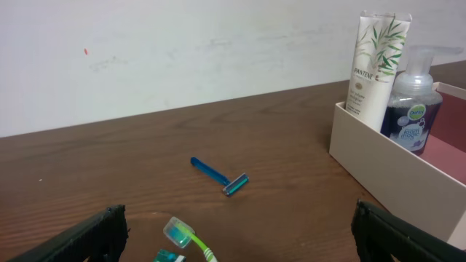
After going 40 cm forward, am I still short of the white shampoo tube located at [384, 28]?
[A] No [B] Yes
=> [A] No
Relative to where the hand is now, is the white shampoo tube left or right?
[A] left [B] right
=> [B] right
Teleop check — nudging the hand 37 cm forward, would it still be short of the blue razor?
[A] Yes [B] No
=> [B] No
In the wrist camera image, does the gripper need to move up or down to point straight at the white shampoo tube?
[A] up [B] down
=> [A] up
